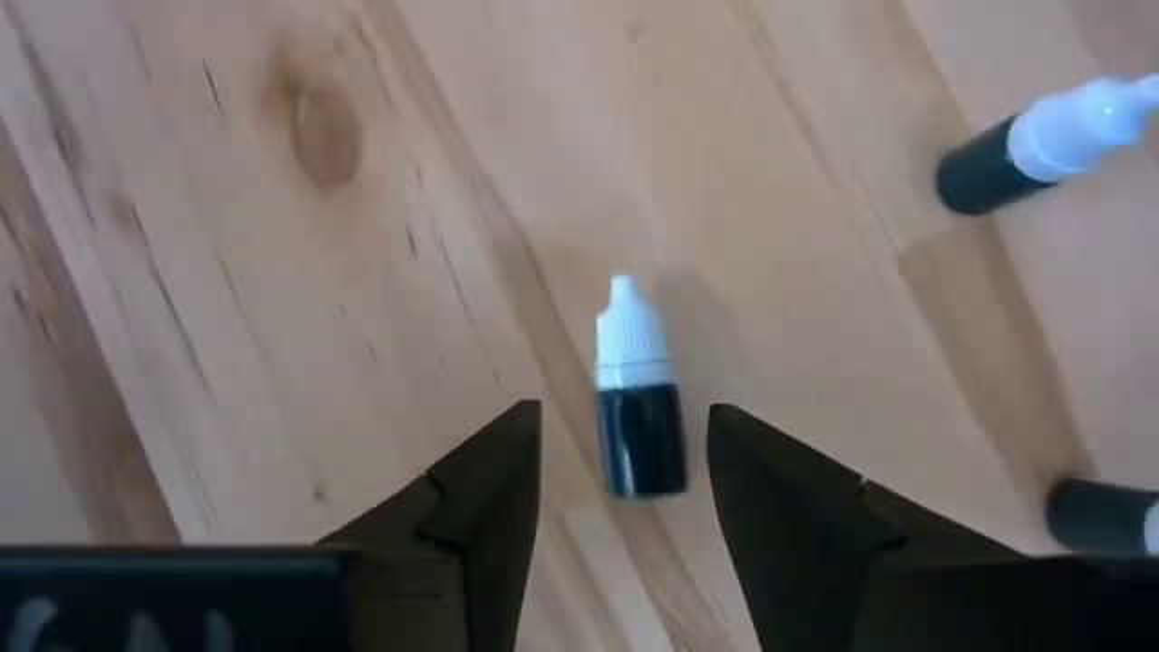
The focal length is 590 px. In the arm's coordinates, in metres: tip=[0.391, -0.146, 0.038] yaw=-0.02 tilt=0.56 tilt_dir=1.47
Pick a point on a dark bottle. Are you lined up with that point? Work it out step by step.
Dark bottle: pixel (636, 406)
Where the gripper would land: (626, 436)
Offset right in the image ≈ 0.002 m
Offset up in the image ≈ 0.006 m
Image right, in the arm's axes = (cos(yaw), sin(yaw)) = (cos(-0.02), sin(-0.02)) = (1.000, -0.020)
Image up, in the arm's axes = (-sin(yaw), cos(yaw)) = (0.020, 1.000)
Move = offset right × image right + offset up × image up = 0.002 × (1.000, -0.020) + 0.006 × (0.020, 1.000) = (0.002, 0.006) m
Target = tip + move = (0.391, -0.146) + (0.002, 0.006) = (0.393, -0.140) m
Distance to move = √(0.002² + 0.006²) = 0.006 m
Lined up (within 0.02 m)? 0.006 < 0.02, so yes
